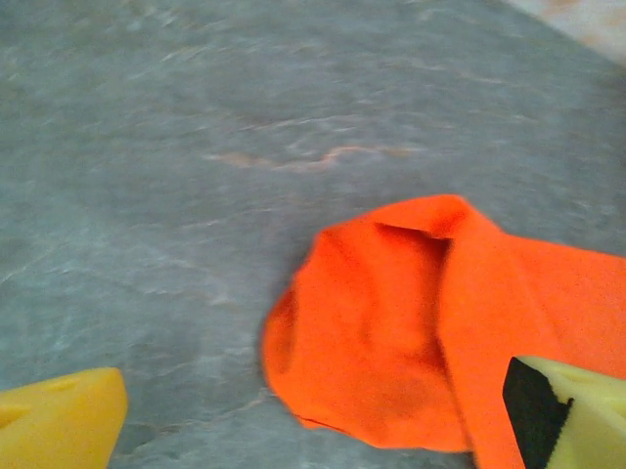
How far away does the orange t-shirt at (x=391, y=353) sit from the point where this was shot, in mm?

Looks like 261 millimetres.

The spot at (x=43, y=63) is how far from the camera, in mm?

The camera is 255 millimetres from the spot at (x=43, y=63).

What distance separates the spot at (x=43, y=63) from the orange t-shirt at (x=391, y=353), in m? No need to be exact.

Estimated: 0.30 metres.

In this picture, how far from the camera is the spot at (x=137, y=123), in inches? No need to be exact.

Roughly 10 inches.

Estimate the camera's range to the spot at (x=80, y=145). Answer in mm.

The spot at (x=80, y=145) sits about 250 millimetres away.

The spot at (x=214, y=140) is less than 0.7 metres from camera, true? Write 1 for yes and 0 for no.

1

